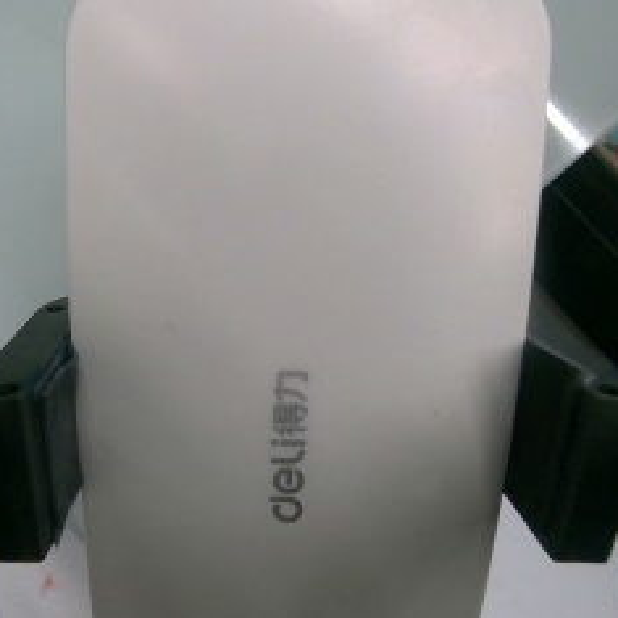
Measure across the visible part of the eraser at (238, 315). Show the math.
Actual span ≈ 6.4 cm
Edges: (72, 315), (527, 315)
Span in the image = 527 - 72 = 455 px
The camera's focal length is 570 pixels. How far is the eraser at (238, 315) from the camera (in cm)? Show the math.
Distance from the camera = focal length × actual span / span in the image = 570 × 6.4 / 455 = 8.0 cm
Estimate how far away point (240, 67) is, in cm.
7.3
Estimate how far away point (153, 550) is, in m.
0.09
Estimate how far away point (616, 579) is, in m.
0.34
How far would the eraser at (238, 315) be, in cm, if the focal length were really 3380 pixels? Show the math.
Distance from the camera = focal length × actual span / span in the image = 3380 × 6.4 / 455 = 47.5 cm
